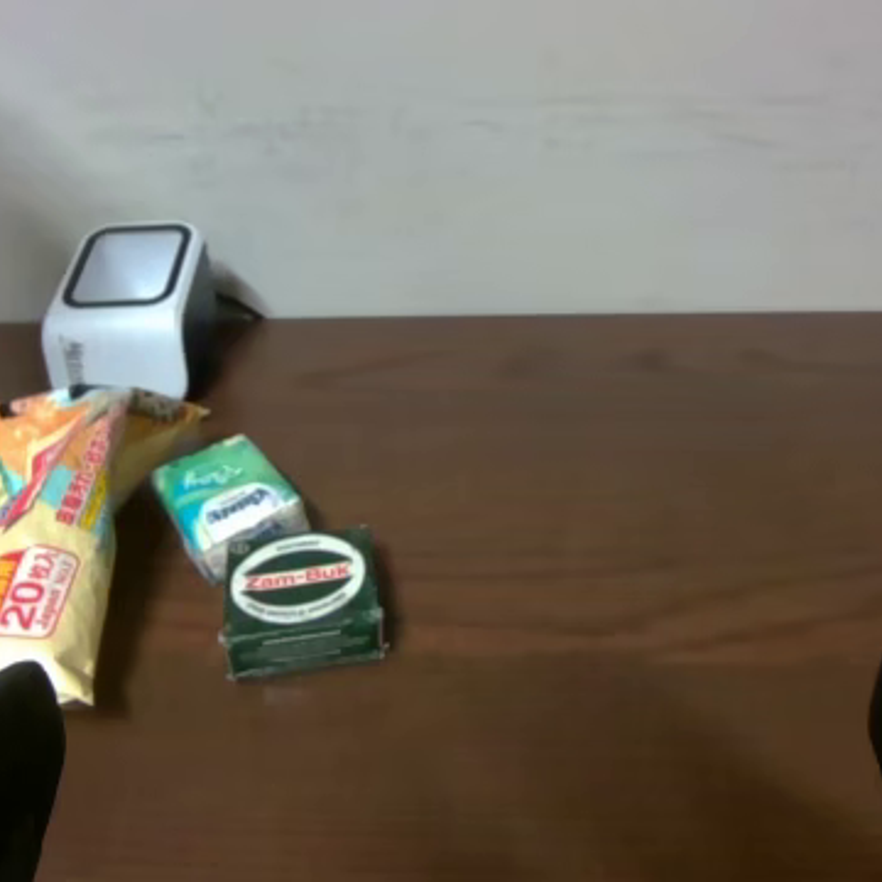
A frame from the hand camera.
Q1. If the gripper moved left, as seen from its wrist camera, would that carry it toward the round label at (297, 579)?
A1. yes

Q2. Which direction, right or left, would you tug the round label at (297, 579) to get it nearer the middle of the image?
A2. right

